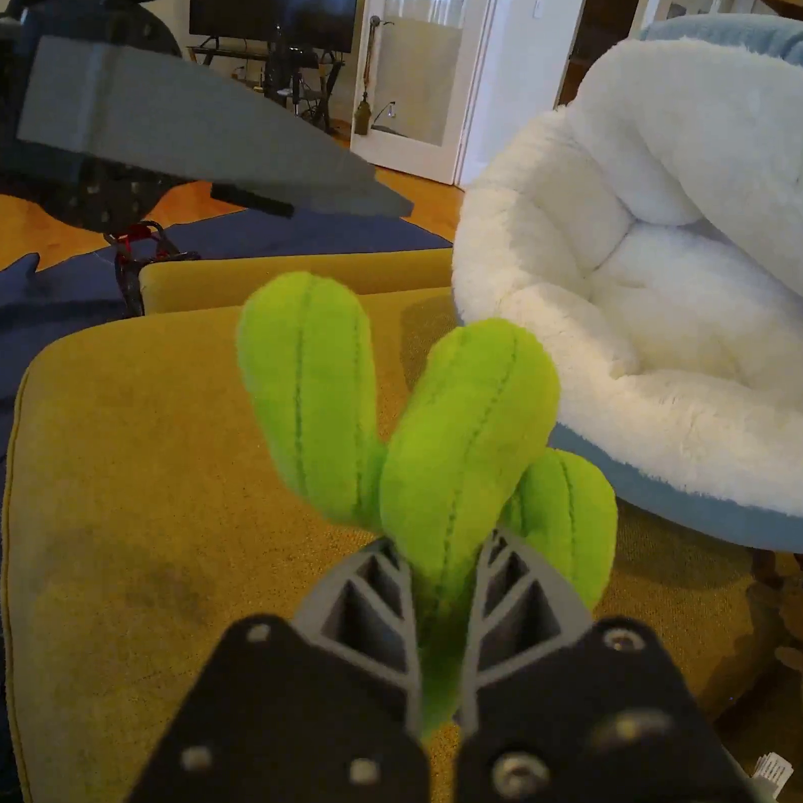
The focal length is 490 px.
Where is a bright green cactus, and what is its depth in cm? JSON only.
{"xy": [467, 464], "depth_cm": 9.9}
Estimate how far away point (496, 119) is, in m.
3.212
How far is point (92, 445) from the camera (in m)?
0.349
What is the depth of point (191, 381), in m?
0.413
